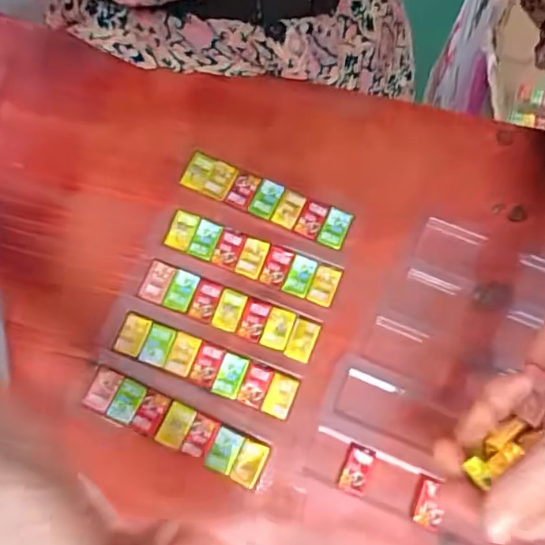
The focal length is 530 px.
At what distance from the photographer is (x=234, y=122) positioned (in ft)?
1.260

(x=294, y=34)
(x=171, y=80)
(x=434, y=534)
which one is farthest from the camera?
(x=171, y=80)

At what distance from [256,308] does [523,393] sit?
0.534 feet

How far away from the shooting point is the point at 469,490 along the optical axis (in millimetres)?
233

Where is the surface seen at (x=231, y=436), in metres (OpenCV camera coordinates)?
(-0.025, 0.101, 0.323)

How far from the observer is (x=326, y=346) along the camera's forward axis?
1.095ft

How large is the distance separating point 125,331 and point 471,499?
0.221m

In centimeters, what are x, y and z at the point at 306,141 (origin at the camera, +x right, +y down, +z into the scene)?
(2.5, -9.4, 37.7)

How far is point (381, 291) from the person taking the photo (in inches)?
13.46

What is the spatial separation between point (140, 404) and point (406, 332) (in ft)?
0.568

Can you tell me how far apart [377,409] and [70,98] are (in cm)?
31.2

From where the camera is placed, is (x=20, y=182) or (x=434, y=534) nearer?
(x=434, y=534)

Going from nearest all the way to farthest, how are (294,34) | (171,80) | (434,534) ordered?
(434,534) < (294,34) < (171,80)

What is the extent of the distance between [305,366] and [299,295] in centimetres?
4.5

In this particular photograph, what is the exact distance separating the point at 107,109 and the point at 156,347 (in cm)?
18.4

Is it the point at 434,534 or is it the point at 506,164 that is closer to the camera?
the point at 434,534

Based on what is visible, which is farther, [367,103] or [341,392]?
[367,103]

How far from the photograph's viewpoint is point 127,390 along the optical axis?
330mm

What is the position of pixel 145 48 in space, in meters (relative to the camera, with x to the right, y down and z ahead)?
(-0.090, -0.159, 0.374)

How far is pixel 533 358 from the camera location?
0.248 m

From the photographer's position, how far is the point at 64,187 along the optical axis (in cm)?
37.2

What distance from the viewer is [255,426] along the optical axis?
1.062 ft

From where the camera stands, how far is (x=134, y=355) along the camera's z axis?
336 mm
